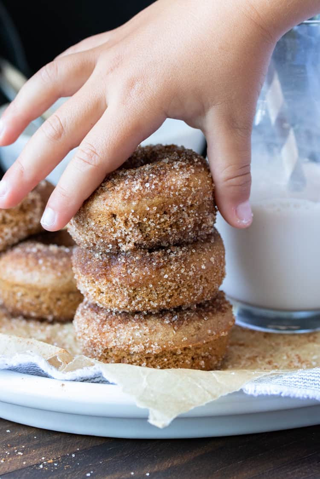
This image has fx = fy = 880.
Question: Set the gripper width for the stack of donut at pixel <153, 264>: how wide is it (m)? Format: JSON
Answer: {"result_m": 0.068}

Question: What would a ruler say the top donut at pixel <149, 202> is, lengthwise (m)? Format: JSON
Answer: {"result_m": 0.067}

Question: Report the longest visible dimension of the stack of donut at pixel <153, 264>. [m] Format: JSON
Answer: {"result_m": 0.099}

